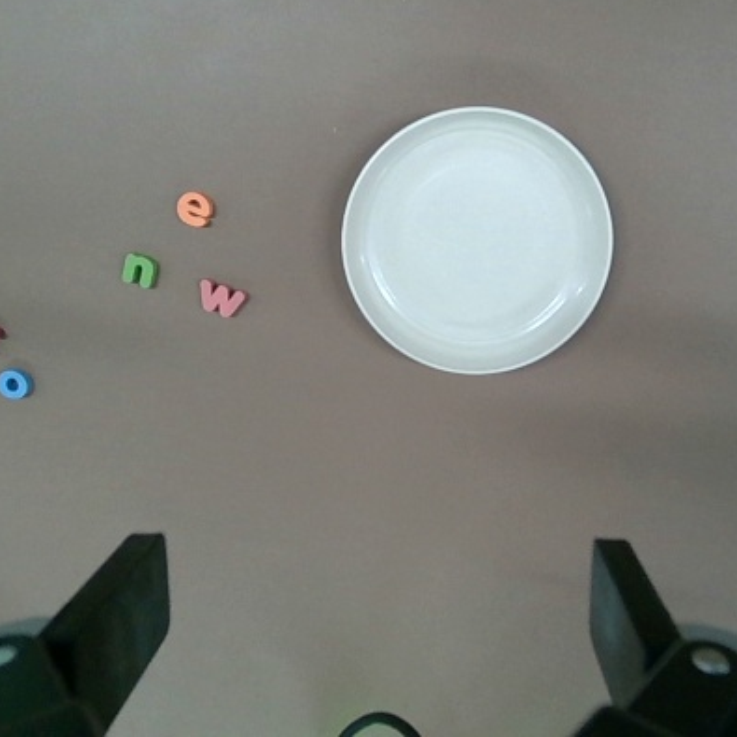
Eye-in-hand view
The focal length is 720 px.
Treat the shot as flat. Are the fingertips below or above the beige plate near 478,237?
Below.
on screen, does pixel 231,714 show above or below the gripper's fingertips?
Below.
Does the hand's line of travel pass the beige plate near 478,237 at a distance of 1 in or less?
No.
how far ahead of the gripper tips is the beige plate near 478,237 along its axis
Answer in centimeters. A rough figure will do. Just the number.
39
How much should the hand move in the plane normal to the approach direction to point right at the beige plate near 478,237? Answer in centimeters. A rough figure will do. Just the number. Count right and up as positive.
(5, 6)
